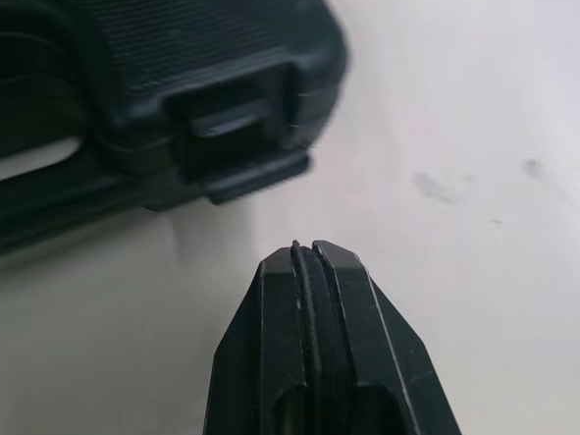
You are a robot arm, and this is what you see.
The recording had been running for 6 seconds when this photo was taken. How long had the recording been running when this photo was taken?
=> 6 seconds
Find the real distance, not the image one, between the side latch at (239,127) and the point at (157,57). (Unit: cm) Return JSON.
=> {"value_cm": 2}
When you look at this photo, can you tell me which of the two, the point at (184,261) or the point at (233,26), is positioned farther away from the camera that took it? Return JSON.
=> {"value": "point at (184,261)"}
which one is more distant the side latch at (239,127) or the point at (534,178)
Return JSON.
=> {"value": "point at (534,178)"}
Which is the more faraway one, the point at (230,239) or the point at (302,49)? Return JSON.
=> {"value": "point at (230,239)"}
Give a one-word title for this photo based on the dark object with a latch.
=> Case
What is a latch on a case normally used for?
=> It holds the case shut.
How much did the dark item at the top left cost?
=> Can't tell from the photo.
